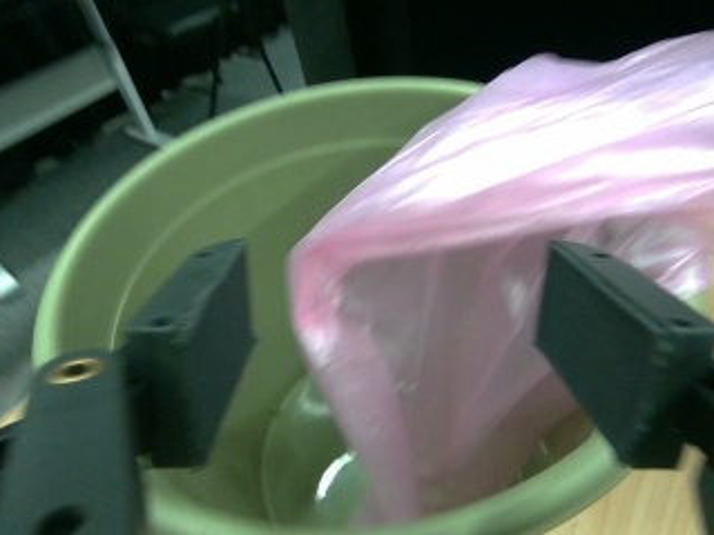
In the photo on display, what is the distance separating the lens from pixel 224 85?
222.9 cm

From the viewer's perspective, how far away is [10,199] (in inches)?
70.85

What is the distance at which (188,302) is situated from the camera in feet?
0.263

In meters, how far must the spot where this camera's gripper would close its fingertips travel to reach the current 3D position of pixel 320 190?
0.166

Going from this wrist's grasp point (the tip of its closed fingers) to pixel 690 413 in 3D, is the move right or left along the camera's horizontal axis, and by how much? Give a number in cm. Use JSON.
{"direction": "right", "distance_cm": 4.0}

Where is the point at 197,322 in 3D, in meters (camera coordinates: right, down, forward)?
(-0.025, 0.009, 0.075)

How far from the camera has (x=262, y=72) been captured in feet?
7.477

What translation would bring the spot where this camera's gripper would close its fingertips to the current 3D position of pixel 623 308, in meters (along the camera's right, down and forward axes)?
(0.033, -0.001, -0.037)

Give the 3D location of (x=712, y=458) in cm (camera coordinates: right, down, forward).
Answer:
(5.0, 2.7, 6.7)

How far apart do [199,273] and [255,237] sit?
177mm

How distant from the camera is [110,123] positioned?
2.049 m

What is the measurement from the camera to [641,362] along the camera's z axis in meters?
0.072

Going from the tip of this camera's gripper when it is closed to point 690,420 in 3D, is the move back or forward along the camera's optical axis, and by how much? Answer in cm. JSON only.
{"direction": "back", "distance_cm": 4.2}

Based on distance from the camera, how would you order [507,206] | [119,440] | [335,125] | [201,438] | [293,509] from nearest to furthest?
1. [119,440]
2. [201,438]
3. [507,206]
4. [335,125]
5. [293,509]

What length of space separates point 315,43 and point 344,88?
4.307 feet

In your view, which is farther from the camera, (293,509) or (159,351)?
(293,509)

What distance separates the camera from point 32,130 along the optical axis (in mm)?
1670

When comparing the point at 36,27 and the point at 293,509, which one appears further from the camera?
the point at 36,27

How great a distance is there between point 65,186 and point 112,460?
2.095 meters

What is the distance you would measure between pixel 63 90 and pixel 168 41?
0.419 metres

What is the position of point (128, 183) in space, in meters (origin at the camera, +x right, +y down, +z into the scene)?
(-0.099, -0.036, 0.210)

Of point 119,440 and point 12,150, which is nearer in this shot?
point 119,440

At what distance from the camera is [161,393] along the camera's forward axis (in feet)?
0.242

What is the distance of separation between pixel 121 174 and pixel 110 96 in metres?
0.422

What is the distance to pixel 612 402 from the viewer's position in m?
0.078

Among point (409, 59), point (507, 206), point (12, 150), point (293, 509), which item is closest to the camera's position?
point (507, 206)

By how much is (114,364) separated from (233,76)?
2455mm
